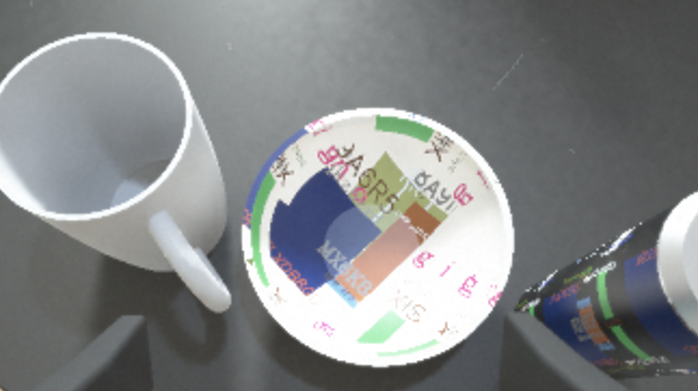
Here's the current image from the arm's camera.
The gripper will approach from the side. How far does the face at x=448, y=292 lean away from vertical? Roughly 49°
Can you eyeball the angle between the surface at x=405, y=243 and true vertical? Roughly 89°
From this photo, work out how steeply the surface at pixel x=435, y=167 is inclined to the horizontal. Roughly 48°
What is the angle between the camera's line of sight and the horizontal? Roughly 68°
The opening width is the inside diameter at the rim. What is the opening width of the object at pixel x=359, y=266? Roughly 12.0 cm
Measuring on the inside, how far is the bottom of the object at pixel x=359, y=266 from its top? Roughly 3.7 cm
